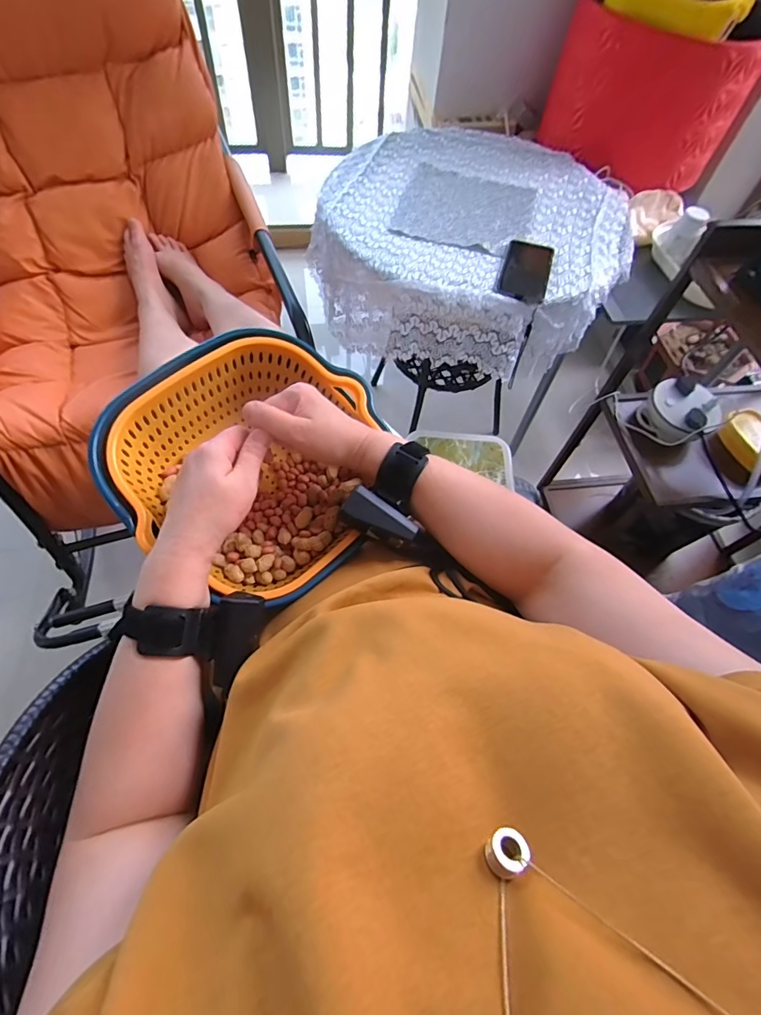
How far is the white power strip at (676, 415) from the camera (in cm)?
89.2
